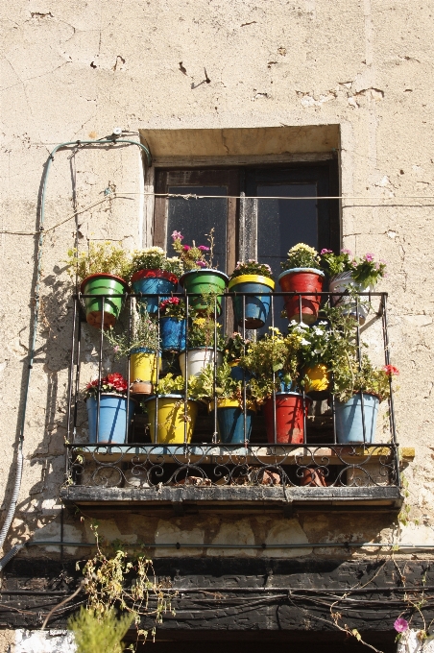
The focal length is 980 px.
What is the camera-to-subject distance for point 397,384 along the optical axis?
226 inches

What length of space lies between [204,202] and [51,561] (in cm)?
270

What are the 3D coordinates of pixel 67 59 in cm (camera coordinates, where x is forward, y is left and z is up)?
(682, 104, 187)

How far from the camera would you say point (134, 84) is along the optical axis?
6715 mm

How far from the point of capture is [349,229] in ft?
20.3

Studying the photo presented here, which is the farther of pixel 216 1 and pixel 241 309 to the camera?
pixel 216 1

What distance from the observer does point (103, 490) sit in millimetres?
5137

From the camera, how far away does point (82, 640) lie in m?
3.87

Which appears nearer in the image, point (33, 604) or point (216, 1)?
point (33, 604)

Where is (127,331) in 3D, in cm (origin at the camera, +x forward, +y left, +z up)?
(598, 55, -3)

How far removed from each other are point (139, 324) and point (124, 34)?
7.60 feet

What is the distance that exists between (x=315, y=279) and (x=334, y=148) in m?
1.31

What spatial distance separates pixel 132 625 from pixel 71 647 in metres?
0.33

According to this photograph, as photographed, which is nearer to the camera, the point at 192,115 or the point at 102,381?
the point at 102,381

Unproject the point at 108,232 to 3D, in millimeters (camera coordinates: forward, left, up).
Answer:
(6273, 694, 601)

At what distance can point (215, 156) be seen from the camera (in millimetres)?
6883

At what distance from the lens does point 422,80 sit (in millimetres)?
6598

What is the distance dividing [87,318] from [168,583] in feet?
5.39

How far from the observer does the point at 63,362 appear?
5.94 metres

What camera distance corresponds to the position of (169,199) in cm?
679

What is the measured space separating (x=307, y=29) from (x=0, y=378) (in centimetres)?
320
